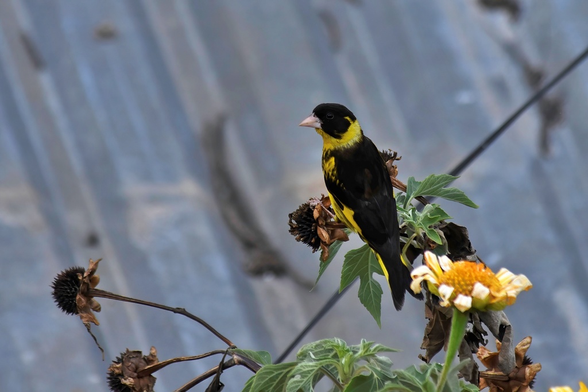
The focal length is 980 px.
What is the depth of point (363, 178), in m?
0.617
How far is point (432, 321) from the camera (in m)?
0.479
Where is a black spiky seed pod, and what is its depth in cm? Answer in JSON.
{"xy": [67, 289], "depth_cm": 52.6}
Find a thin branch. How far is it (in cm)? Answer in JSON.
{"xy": [162, 307], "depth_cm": 48.5}
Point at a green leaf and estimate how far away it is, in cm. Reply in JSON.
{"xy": [367, 282], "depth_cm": 52.3}
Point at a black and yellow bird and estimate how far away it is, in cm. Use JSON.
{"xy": [362, 190], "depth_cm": 61.1}
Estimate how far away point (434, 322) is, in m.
0.479
